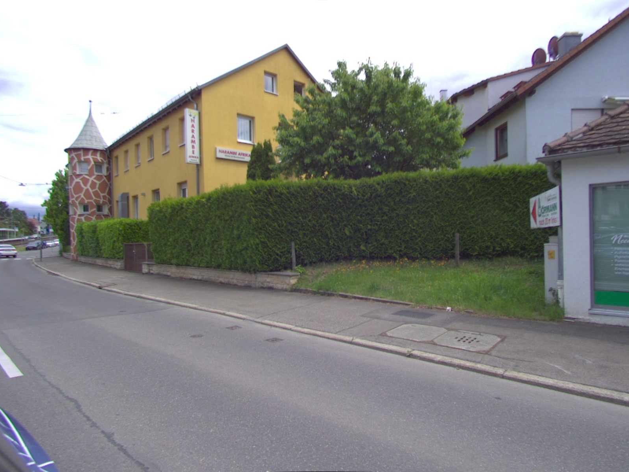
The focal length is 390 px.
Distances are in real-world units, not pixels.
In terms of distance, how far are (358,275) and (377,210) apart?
6.07ft

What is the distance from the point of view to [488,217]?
10401 millimetres

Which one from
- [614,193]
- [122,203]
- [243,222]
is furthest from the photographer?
[122,203]

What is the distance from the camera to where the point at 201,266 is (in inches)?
529

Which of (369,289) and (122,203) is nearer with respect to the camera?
(369,289)

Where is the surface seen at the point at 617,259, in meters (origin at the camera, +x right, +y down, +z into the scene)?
(4.50, 0.34, 5.71)

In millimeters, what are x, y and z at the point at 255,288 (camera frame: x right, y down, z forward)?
(-1703, 1464, 11406)

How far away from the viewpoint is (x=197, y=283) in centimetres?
1362

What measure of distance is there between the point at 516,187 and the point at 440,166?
2378 mm

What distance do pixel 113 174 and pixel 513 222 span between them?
29033 mm

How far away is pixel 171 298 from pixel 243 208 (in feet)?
10.1

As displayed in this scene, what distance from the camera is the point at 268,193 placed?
35.5ft

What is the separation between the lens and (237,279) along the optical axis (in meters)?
12.1

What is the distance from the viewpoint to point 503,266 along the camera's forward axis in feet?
33.5

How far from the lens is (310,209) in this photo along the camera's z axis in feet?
35.3

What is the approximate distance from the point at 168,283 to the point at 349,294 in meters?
7.92

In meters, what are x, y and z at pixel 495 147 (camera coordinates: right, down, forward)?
(8.05, -3.83, 17.19)

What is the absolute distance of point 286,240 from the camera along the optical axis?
1096cm

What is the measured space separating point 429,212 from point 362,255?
2149 mm

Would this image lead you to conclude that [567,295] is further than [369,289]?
No

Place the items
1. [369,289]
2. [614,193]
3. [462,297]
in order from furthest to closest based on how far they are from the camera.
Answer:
[369,289]
[462,297]
[614,193]

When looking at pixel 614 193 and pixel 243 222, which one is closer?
pixel 614 193

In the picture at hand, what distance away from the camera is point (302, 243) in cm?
1089
